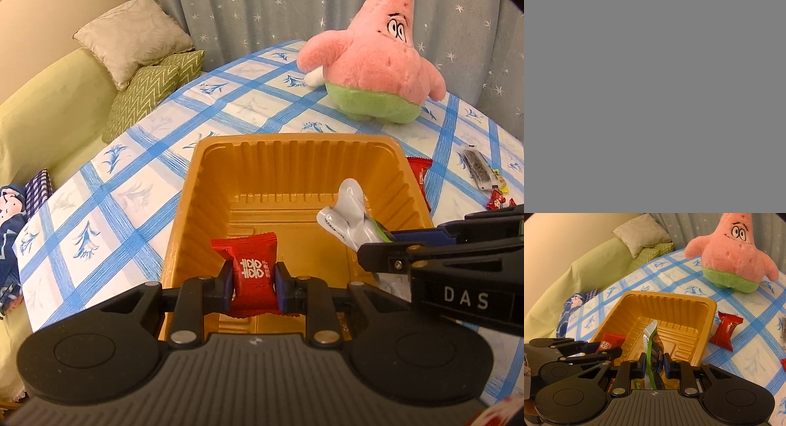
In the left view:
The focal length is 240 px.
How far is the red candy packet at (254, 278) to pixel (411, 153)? about 29.3 cm
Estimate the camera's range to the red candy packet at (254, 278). about 13.6 cm
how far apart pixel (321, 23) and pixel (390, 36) about 42.7 cm
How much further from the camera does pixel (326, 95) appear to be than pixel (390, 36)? about 15.9 cm
